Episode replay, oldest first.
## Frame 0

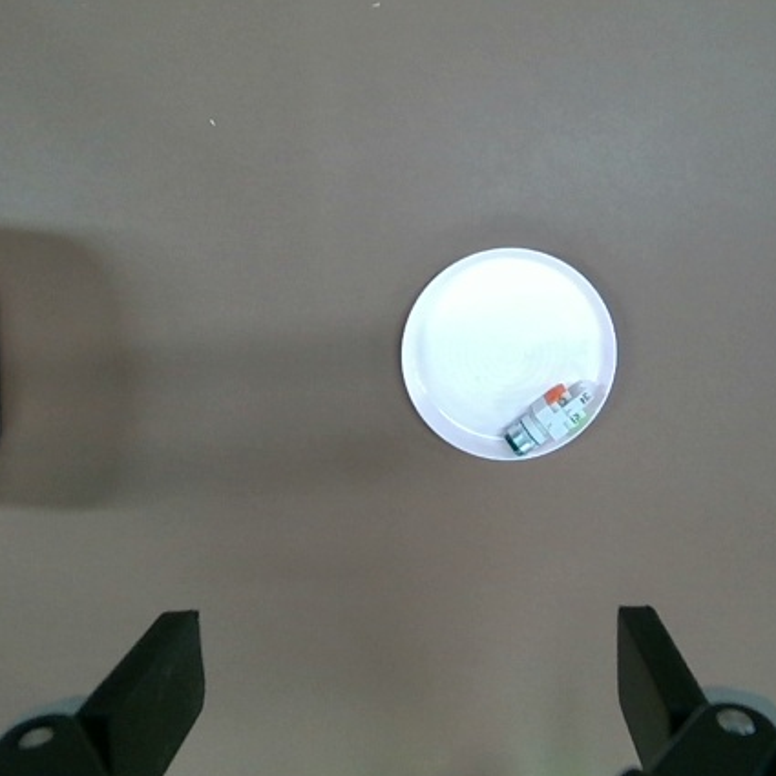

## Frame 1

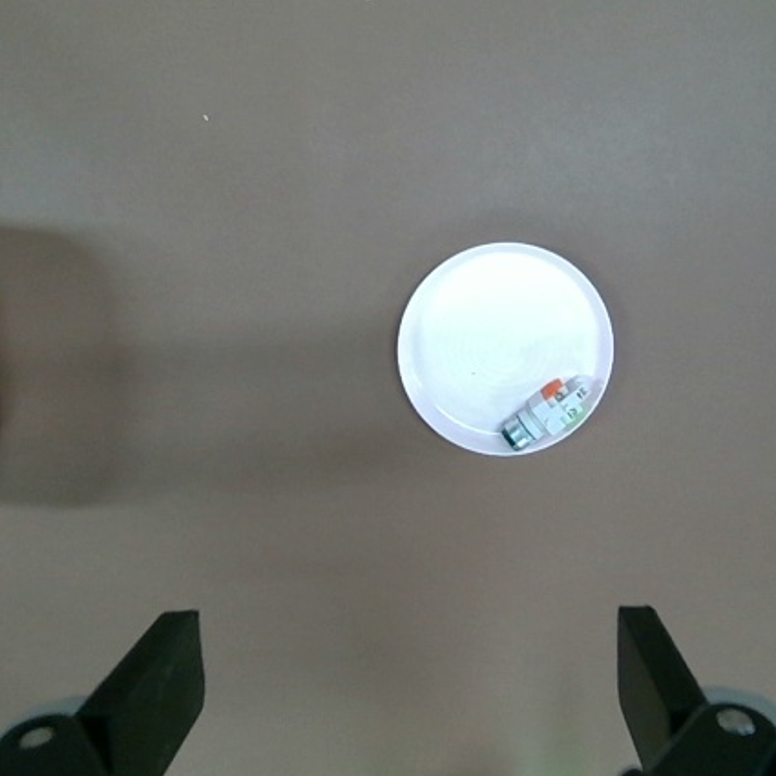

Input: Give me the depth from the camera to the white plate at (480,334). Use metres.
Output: 0.615 m
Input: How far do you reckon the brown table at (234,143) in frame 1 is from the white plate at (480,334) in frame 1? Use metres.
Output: 0.264 m
